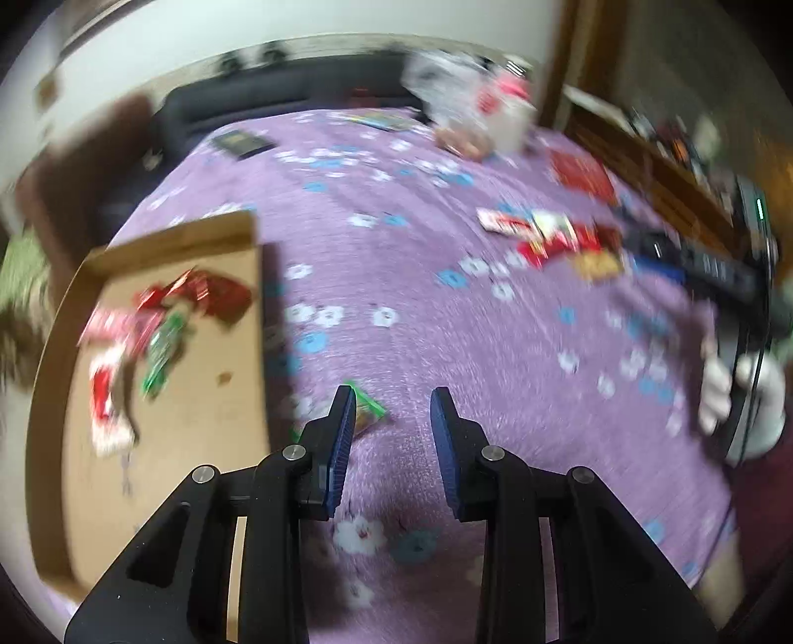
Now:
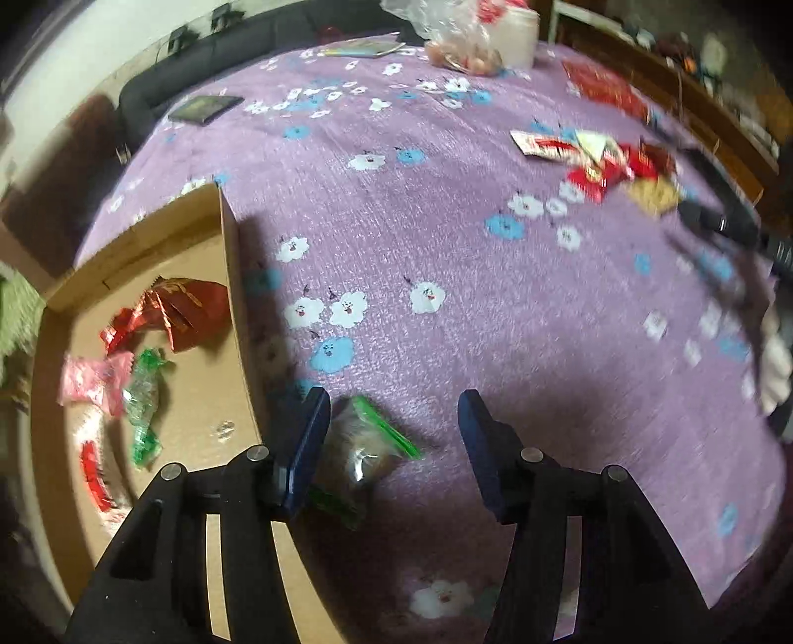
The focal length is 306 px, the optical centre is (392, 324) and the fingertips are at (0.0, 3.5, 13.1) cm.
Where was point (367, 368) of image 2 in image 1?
[334, 354]
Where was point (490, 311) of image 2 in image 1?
[428, 332]
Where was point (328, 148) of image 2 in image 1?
[336, 204]
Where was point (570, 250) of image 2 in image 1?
[501, 300]
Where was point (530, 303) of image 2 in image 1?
[458, 331]
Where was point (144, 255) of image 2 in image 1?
[182, 249]
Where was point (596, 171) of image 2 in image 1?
[540, 245]
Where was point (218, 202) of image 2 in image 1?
[252, 227]
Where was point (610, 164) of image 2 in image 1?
[557, 240]
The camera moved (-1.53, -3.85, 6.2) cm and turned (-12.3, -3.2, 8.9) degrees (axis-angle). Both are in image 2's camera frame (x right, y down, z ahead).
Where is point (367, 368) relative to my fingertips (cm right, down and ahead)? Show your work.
Match in image 1: (334, 354)
Lens distortion: small
Corrected for the turn = (334, 354) rotated by (12.3, 3.2, -8.9) degrees = (352, 296)
Disparity in y = 296 − 368 = -72 px
Pixels from centre = 296 − 324 = -28 px
Depth = (focal length × move down − pixels from centre × move ahead) ÷ disparity = (306 × (-3.85) − (-28) × 6.2) ÷ (-72) = (-1178.1 − (-173.6)) ÷ (-72) = -1004.5 ÷ (-72) = 14.0 cm
Right of the camera = (x − centre x) × depth ÷ focal length = (367 − 392) × 14.0 ÷ 306 = -1.1 cm
Down from the camera = (y − centre y) × depth ÷ focal length = (368 − 324) × 14.0 ÷ 306 = 2.0 cm
From the fingertips = (right, down, depth) − fingertips = (-1.1, 2.0, 14.0) − (0.0, 3.5, 13.1) = (-1.1, -1.5, 0.9) cm
Between the fingers? maybe
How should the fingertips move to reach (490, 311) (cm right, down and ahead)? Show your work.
Match in image 1: (428, 332)
Lens distortion: small
Corrected for the turn = (428, 332) rotated by (12.3, 3.2, -8.9) degrees = (442, 258)
Disparity in y = 258 − 311 = -53 px
Pixels from centre = 258 − 324 = -66 px
Depth = (focal length × move down − pixels from centre × move ahead) ÷ disparity = (306 × (-3.85) − (-66) × 6.2) ÷ (-53) = (-1178.1 − (-409.2)) ÷ (-53) = -768.9 ÷ (-53) = 14.5 cm
Right of the camera ≈ 4.8 cm
Down from the camera ≈ -0.6 cm
From the fingertips = (right, down, depth) − fingertips = (4.8, -0.6, 14.5) − (0.0, 3.5, 13.1) = (4.8, -4.1, 1.4) cm
Between the fingers? no
